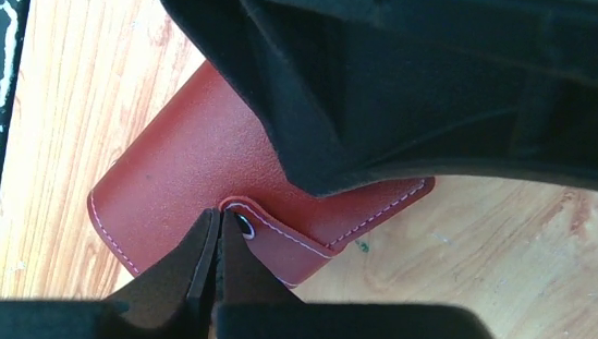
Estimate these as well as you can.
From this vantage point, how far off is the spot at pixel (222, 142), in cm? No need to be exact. ~14 cm
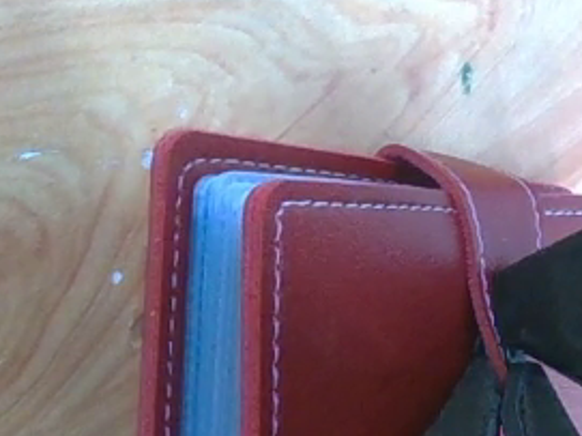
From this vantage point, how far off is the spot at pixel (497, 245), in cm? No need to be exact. ~15 cm
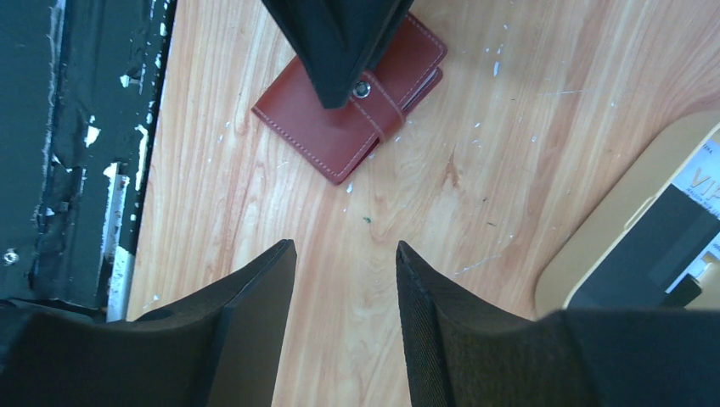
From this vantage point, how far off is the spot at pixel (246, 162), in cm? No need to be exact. ~25 cm
